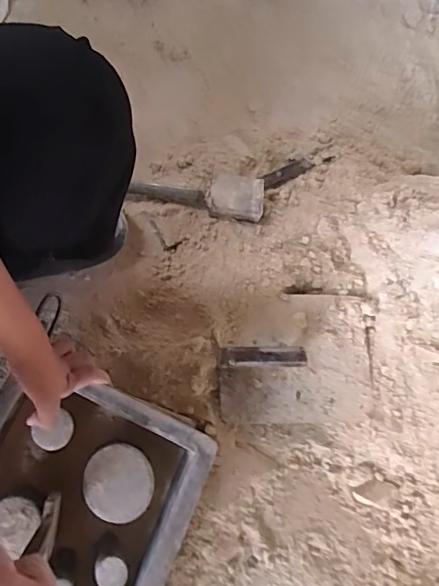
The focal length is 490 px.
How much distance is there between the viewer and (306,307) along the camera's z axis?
2.321 ft

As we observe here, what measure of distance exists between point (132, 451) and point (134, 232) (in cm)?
31.1

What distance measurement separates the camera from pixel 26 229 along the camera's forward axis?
0.392m

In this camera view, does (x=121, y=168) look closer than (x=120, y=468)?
Yes

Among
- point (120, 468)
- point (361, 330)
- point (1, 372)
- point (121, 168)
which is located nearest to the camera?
point (121, 168)

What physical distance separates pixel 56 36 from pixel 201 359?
0.440 metres

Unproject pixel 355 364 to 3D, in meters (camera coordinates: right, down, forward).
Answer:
(0.177, 0.091, 0.709)

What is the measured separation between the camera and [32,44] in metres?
0.329

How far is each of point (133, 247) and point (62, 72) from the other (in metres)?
0.384

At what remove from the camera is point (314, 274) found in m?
0.720

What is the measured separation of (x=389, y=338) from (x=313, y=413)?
0.464 feet

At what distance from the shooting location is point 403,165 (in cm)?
84.5

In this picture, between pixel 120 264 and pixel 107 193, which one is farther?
pixel 120 264

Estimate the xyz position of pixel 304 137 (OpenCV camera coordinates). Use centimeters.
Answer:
(13.5, -25.7, 80.0)

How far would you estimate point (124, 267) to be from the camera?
0.710 meters

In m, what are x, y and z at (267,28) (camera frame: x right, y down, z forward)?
(0.084, -0.476, 0.847)

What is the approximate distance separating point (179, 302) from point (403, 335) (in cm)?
29.7

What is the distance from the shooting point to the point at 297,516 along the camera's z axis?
691mm

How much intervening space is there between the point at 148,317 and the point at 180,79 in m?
0.416

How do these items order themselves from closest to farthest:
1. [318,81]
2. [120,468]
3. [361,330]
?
[120,468] → [361,330] → [318,81]

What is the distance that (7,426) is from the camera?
0.577m

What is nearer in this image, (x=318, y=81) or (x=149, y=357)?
(x=149, y=357)

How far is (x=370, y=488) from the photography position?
705 mm
